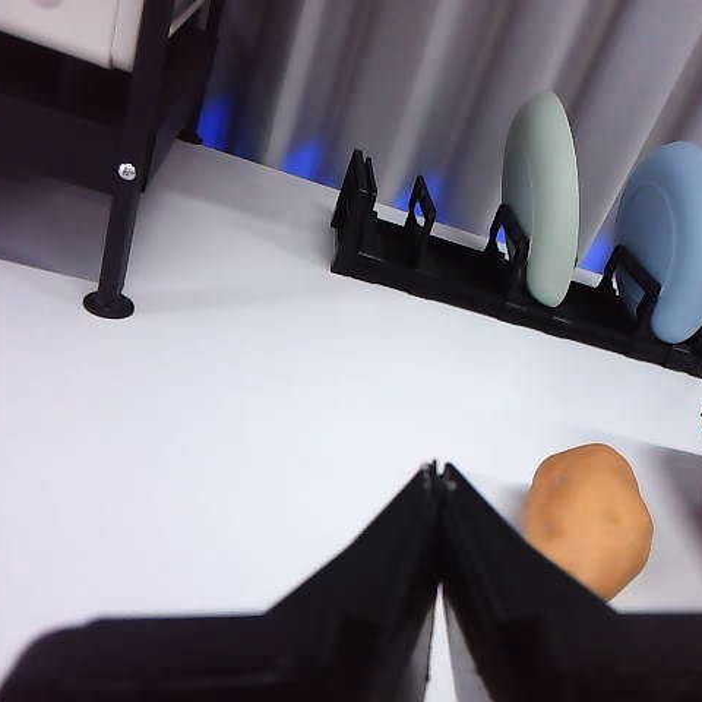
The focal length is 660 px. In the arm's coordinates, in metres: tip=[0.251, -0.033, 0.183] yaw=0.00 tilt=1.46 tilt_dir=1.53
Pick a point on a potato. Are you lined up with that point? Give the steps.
Potato: at (588, 515)
Going straight down, the gripper lands: below the image
Gap right in the image ≈ 0.113 m
Gap up in the image ≈ 0.138 m
Image right, in the arm's axes = (cos(yaw), sin(yaw)) = (cos(0.00), sin(0.00)) = (1.000, 0.000)
Image up, in the arm's axes = (-sin(yaw), cos(yaw)) = (0.000, 1.000)
Move = gap right * image right + gap up * image up = 0.113 * (1.000, 0.000) + 0.138 * (0.000, 1.000) = (0.113, 0.138) m
Target = tip + move = (0.251, -0.033) + (0.113, 0.138) = (0.364, 0.105) m
Length of the move = sqrt(0.113^2 + 0.138^2) = 0.178 m
Lined up (within 0.02 m)? 0.178 >= 0.02, so no
